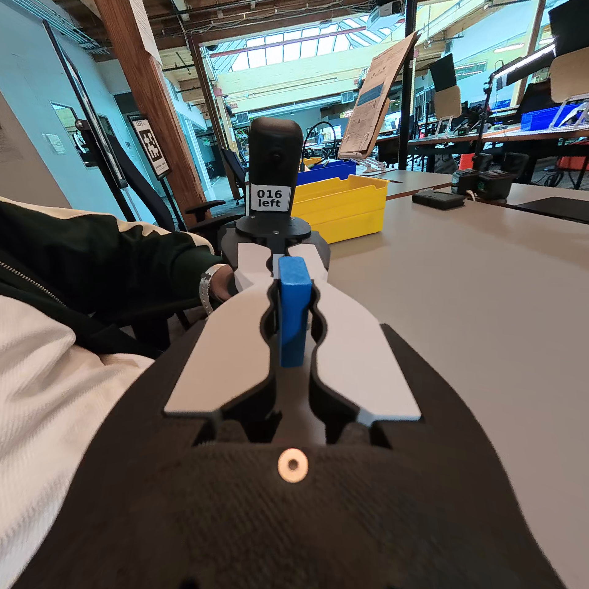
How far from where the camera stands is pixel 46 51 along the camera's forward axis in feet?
10.889

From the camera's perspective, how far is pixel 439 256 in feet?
1.356

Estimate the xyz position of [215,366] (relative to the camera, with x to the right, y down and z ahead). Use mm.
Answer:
(-24, 22, 77)

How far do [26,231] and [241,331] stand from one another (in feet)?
1.225

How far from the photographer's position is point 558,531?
13.2 cm

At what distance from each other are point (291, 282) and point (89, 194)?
187.68 inches

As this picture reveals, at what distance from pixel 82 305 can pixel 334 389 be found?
42.9 cm

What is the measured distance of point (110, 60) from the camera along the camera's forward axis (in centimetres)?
435.1

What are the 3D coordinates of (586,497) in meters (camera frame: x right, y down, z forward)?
(0.167, 0.116, 0.142)

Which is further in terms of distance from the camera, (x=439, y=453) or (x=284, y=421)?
(x=284, y=421)

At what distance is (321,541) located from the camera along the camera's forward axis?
4.1 centimetres

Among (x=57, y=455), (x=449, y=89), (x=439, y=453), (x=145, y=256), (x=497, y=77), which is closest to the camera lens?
(x=439, y=453)

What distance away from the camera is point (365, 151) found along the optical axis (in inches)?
43.47

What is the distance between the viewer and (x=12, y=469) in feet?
0.490

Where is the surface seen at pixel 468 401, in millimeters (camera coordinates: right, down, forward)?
(141, 87, 200)

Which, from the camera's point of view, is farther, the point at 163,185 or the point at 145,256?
the point at 163,185

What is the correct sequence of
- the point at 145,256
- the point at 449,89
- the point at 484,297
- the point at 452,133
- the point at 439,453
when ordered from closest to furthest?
the point at 439,453 → the point at 484,297 → the point at 145,256 → the point at 449,89 → the point at 452,133

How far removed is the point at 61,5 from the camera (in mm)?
3509

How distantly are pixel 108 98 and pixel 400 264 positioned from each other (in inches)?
252.29

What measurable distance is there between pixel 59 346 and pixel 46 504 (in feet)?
0.465

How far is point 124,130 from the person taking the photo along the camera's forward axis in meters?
4.915

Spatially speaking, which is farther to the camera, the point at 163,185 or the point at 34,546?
the point at 163,185

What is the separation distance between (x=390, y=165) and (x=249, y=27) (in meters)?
3.614
